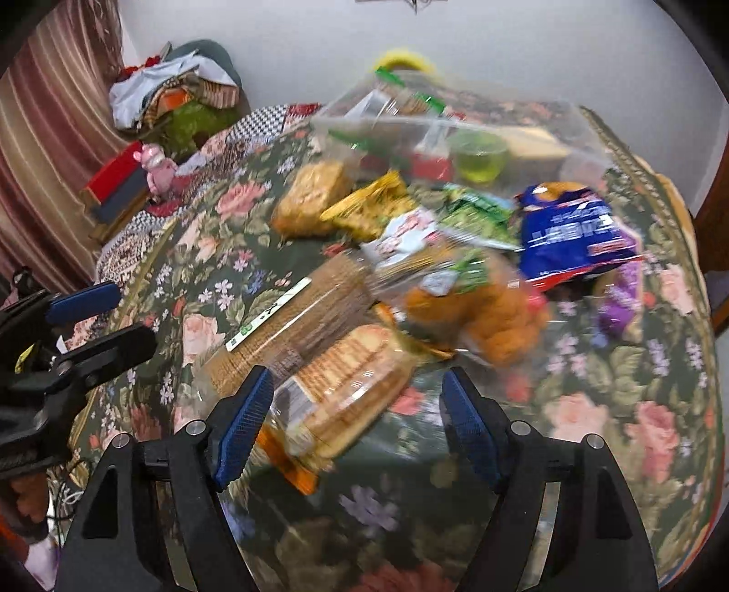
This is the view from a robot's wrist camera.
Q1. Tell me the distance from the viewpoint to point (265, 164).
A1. About 299 millimeters.

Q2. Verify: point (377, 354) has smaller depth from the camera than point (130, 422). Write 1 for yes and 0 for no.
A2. 1

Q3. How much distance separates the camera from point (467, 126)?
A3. About 158 millimeters.

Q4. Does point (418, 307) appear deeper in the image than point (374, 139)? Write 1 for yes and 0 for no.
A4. 0

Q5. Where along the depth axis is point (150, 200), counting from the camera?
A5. About 741 millimeters.

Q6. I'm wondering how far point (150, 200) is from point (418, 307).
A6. About 1032 millimeters.

